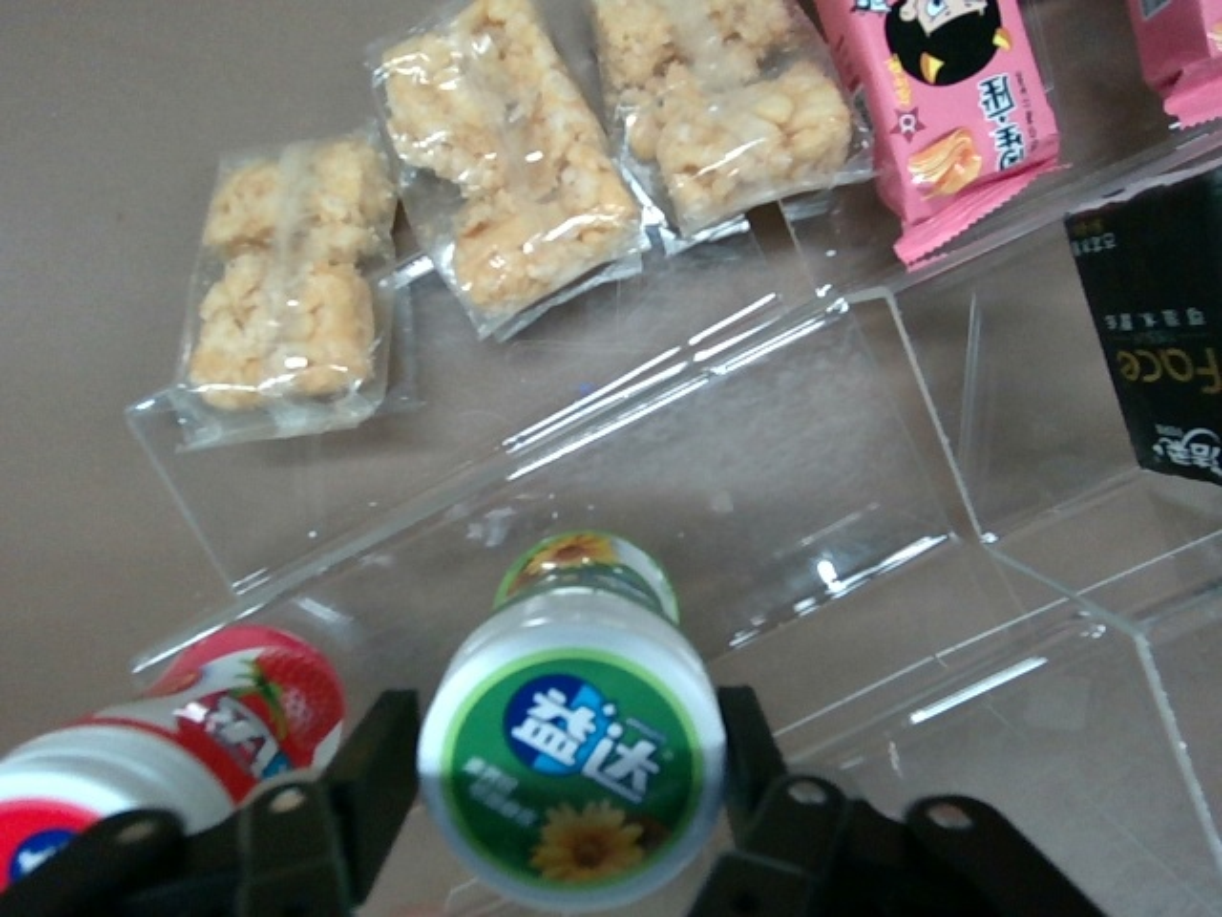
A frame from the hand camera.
How wide do my fingers need to spread to hold the gum in cm? A rough figure will do. Say it as you would aloud.
six centimetres
Where along the depth axis is the gum, counting from the camera in cm? A rough figure will do. Say it as you would aloud.
thirteen centimetres
